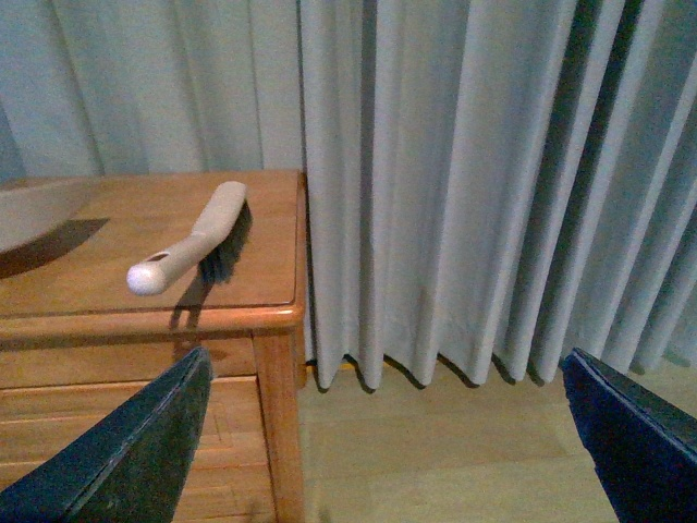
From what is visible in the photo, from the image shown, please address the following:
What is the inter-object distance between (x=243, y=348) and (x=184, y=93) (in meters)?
0.485

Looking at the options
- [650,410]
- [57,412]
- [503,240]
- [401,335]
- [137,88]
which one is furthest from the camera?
[401,335]

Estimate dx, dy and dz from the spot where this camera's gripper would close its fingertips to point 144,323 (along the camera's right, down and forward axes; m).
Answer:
(-0.189, 0.027, 0.282)

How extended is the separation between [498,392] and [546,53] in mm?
745

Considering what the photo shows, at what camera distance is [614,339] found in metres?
1.054

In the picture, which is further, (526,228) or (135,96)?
(526,228)

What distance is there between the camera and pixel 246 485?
0.529 m

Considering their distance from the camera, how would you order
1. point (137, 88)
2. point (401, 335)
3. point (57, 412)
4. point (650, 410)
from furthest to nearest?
point (401, 335), point (137, 88), point (57, 412), point (650, 410)

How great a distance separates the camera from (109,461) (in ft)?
0.216

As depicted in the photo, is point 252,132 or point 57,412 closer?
point 57,412

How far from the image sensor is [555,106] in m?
0.731

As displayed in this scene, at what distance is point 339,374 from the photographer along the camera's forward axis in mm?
1092

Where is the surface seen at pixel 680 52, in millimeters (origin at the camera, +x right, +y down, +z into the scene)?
(534, -345, 695)

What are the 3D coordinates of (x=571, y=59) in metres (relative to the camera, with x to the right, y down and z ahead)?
(0.355, -0.331, 0.686)

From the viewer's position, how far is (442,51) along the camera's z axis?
70.0cm

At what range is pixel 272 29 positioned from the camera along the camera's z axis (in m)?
0.651

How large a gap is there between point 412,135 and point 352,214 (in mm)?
179

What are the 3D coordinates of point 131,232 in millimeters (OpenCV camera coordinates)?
(-264, -41, 523)

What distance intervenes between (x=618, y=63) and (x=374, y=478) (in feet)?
2.788

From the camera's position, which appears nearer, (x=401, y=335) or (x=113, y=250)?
(x=113, y=250)

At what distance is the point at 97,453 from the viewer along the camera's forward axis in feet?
0.220

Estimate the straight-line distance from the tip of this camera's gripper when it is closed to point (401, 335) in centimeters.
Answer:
94.0

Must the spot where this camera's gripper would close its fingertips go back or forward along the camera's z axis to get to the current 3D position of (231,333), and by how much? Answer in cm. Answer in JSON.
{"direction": "forward", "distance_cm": 30.8}

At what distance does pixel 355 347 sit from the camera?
1010 mm

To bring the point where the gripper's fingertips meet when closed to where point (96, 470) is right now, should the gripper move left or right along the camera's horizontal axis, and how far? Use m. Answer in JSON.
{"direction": "left", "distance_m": 0.045}

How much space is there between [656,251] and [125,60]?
105.5cm

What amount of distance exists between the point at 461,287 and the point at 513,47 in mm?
472
